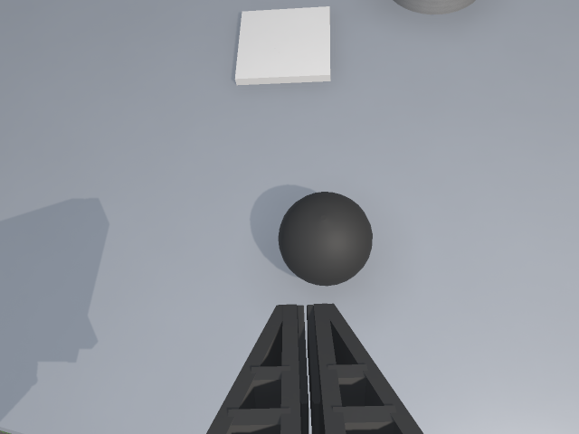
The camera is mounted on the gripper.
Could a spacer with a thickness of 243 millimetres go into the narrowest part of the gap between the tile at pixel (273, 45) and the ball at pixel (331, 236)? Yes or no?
no
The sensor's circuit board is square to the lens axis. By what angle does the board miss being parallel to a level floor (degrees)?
27
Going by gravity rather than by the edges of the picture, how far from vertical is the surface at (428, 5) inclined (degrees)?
0
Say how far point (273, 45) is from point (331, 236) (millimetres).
203
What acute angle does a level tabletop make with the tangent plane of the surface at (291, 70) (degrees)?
0
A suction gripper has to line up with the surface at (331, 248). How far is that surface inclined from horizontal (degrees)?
36
